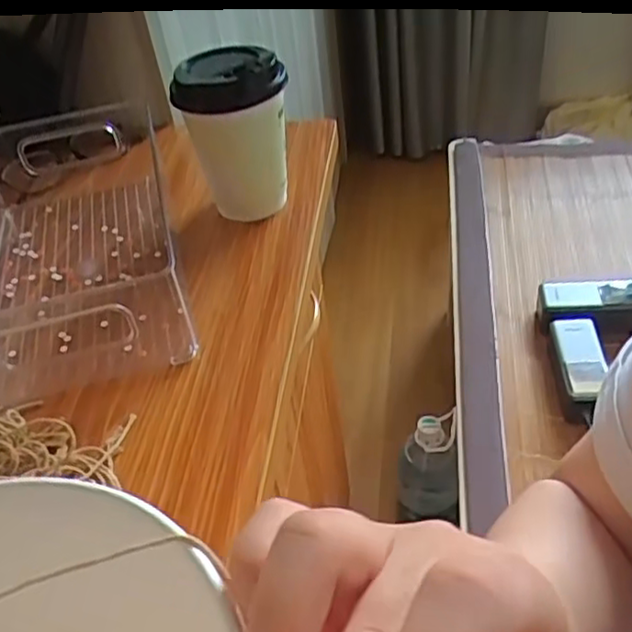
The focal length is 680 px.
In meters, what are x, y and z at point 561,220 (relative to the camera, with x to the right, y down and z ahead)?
(0.384, -0.150, 1.056)

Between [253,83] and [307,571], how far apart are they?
1.337 ft

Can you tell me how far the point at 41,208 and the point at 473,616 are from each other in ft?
1.862

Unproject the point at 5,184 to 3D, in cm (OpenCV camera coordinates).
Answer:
(-27.8, -11.8, 60.6)

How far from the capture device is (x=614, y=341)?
84.2 cm

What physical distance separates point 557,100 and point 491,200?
944 millimetres

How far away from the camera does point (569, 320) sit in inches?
32.79

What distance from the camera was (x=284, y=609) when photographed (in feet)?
0.495

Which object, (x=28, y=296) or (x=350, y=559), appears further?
(x=28, y=296)

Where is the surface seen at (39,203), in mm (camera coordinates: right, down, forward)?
(-249, -101, 607)

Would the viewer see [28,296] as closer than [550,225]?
Yes

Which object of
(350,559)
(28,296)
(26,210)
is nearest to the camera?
(350,559)

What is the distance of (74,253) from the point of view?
545 mm

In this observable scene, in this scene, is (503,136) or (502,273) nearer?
(502,273)

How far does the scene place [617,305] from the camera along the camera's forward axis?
86.9 cm

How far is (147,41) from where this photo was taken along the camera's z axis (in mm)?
661

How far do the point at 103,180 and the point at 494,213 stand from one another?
0.602 metres

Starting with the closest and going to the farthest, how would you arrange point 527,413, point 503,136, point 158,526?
1. point 158,526
2. point 527,413
3. point 503,136

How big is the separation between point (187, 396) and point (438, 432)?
566 mm

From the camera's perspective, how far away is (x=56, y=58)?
0.639 meters

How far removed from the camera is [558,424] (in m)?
0.778

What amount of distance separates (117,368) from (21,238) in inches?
7.91

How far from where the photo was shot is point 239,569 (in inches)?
6.95
